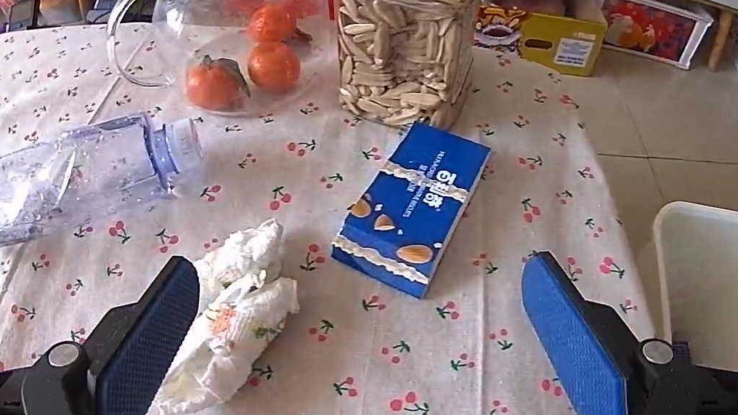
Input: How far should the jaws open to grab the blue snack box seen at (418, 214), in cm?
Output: Approximately 5.6 cm
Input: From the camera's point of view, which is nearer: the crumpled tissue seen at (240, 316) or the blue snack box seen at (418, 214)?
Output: The crumpled tissue
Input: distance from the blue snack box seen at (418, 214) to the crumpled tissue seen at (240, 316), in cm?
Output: Approximately 11.2 cm
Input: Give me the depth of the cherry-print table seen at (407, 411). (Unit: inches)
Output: Approximately 7.6 in
